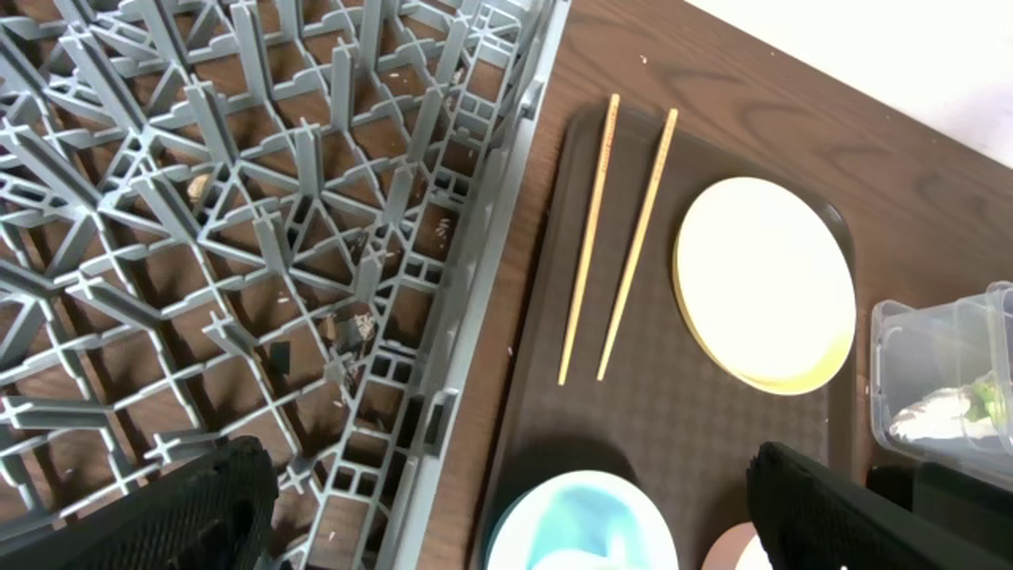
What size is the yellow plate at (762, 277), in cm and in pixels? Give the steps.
Physical span ≈ 18.6 cm
Edge pixels: (713, 185), (814, 388)
Span in the image = √((814 - 713)² + (388 - 185)²) = 227 px
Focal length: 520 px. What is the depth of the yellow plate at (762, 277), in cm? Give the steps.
Distance = focal length × physical span / span in the image = 520 × 18.6 / 227 = 42.6 cm
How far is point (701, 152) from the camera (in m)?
0.457
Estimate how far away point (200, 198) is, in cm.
30.4
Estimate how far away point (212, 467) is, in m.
0.080
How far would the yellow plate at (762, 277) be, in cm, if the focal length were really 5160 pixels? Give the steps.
Distance = focal length × physical span / span in the image = 5160 × 18.6 / 227 = 422.8 cm
